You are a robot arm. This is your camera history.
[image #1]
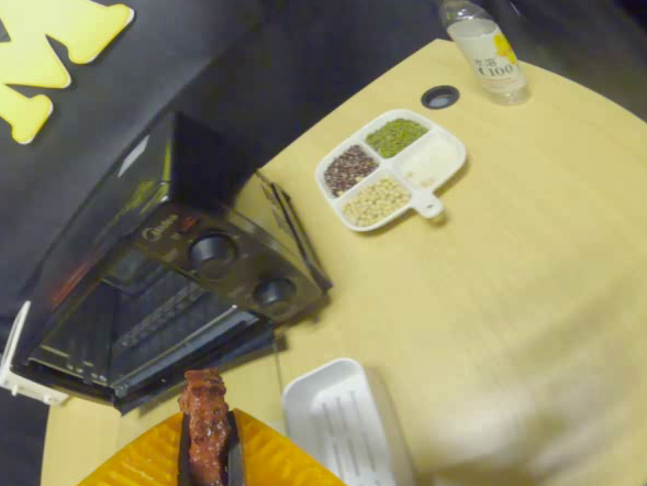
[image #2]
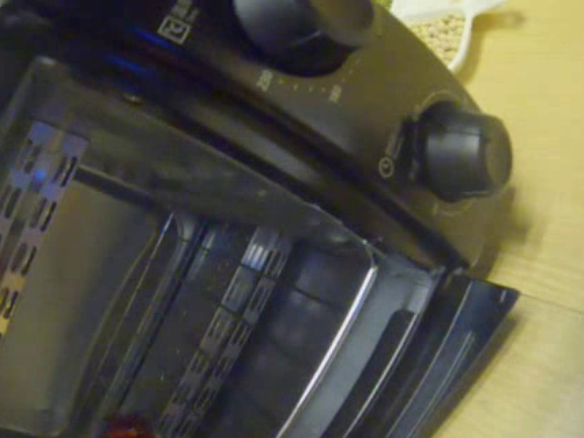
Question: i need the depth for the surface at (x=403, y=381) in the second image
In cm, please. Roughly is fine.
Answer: approximately 15 cm

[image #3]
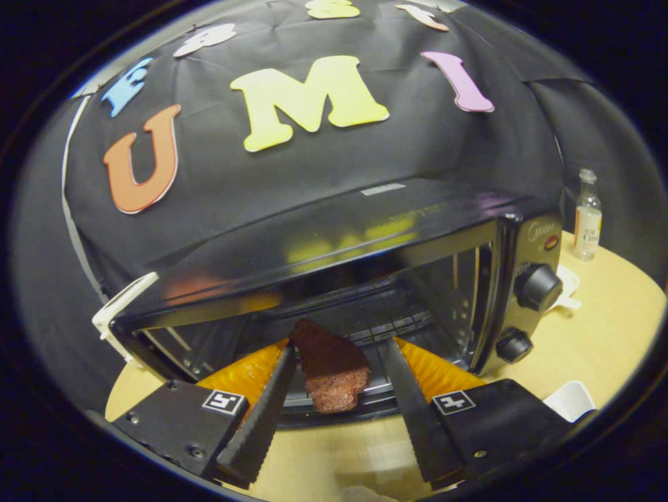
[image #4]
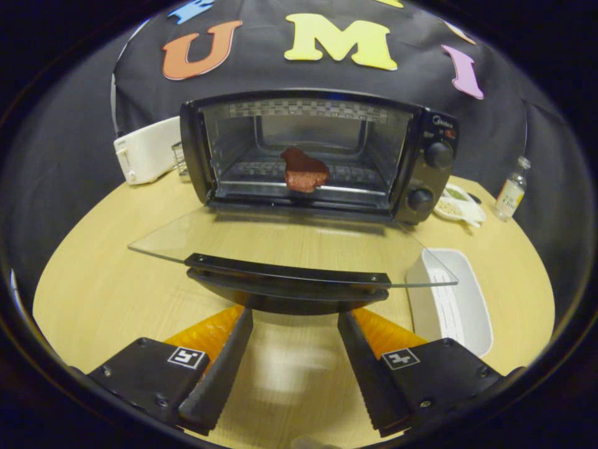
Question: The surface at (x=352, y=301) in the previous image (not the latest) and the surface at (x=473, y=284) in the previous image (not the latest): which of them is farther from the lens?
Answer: the surface at (x=352, y=301) in the previous image (not the latest)

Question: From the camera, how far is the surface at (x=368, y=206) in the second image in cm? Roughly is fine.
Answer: approximately 13 cm

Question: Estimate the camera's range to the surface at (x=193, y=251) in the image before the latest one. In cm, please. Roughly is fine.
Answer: approximately 47 cm

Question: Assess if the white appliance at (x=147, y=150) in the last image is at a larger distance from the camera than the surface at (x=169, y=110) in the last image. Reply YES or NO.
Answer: NO

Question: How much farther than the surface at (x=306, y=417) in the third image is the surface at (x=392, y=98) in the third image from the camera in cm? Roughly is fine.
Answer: approximately 28 cm

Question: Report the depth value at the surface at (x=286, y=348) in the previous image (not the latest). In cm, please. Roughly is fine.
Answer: approximately 14 cm

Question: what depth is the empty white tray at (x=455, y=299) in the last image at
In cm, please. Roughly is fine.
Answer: approximately 16 cm

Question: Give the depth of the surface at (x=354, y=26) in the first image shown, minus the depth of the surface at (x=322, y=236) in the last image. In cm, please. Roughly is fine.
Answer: 28 cm

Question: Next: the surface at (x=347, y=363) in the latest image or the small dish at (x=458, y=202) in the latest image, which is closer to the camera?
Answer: the surface at (x=347, y=363) in the latest image

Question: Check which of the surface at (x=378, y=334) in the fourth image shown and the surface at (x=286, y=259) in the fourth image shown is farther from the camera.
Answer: the surface at (x=286, y=259) in the fourth image shown

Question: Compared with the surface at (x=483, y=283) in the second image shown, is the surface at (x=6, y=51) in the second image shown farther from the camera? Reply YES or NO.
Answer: NO

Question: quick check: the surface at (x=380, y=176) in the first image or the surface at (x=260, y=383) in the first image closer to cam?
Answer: the surface at (x=260, y=383) in the first image

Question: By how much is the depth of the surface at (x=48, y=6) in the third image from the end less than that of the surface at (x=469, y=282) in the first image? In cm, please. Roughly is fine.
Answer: 21 cm

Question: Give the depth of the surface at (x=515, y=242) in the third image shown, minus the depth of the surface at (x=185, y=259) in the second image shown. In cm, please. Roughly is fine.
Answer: -18 cm

